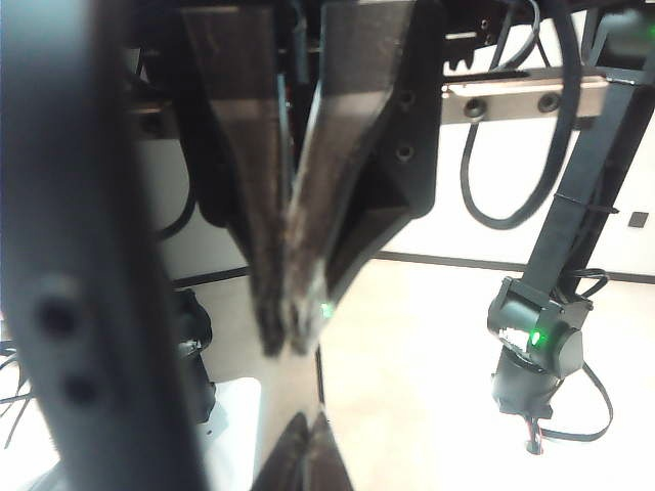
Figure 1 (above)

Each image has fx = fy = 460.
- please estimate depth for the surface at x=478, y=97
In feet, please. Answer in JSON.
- {"answer_ft": 0.4}
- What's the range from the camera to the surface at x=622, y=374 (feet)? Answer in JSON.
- {"answer_ft": 5.6}
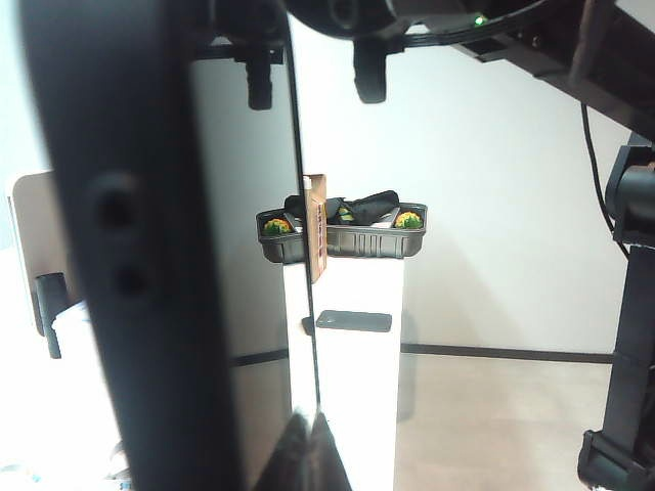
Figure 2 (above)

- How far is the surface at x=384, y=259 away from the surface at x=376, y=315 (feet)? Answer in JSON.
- {"answer_ft": 1.6}
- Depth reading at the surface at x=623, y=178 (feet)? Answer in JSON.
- {"answer_ft": 1.3}
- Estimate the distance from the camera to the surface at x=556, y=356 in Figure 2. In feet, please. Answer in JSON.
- {"answer_ft": 7.5}
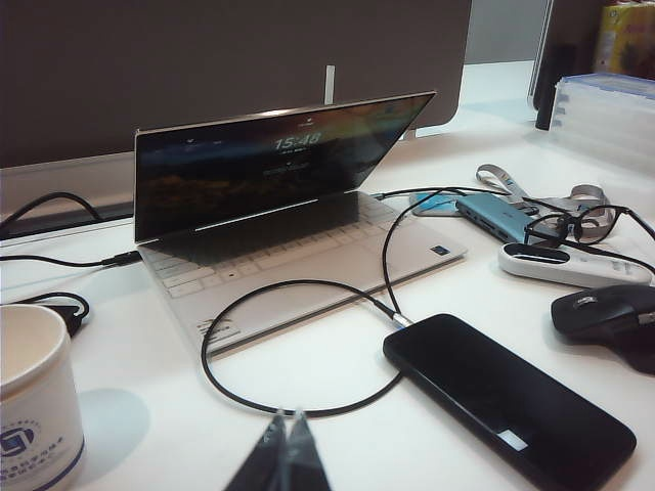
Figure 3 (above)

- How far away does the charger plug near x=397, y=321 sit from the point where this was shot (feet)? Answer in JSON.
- {"answer_ft": 1.3}
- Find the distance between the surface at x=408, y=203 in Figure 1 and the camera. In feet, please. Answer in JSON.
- {"answer_ft": 0.4}
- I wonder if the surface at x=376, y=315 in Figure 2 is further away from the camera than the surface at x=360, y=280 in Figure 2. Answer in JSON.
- {"answer": false}
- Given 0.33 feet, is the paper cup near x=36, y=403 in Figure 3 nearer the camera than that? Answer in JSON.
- {"answer": false}
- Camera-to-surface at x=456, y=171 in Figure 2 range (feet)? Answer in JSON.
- {"answer_ft": 6.8}
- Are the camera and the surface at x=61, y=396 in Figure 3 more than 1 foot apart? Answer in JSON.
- {"answer": false}
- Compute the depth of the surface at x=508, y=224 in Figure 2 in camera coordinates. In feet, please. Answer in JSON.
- {"answer_ft": 7.0}
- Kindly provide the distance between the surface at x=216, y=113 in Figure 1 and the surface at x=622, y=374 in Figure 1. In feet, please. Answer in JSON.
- {"answer_ft": 6.5}
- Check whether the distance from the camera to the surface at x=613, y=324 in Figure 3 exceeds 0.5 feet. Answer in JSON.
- {"answer": true}
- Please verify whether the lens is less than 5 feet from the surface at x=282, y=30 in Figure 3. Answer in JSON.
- {"answer": true}
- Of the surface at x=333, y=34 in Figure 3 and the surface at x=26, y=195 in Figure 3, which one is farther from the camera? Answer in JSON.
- {"answer": "surface at x=333, y=34 in Figure 3"}
